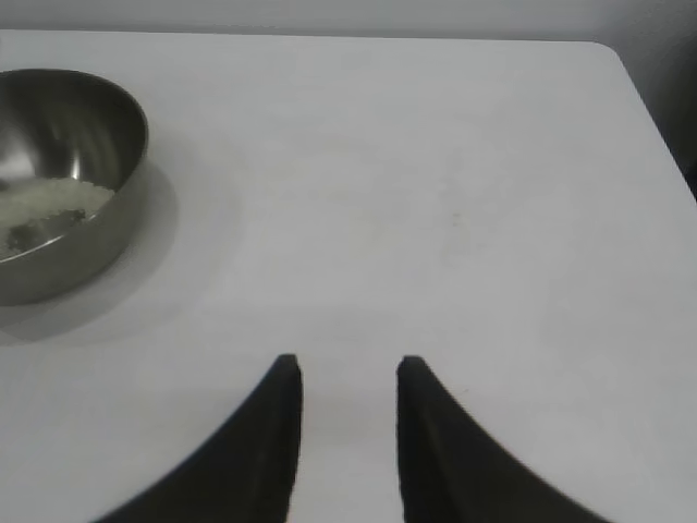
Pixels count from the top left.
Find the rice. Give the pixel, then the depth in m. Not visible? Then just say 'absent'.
(44,201), 0.422 metres
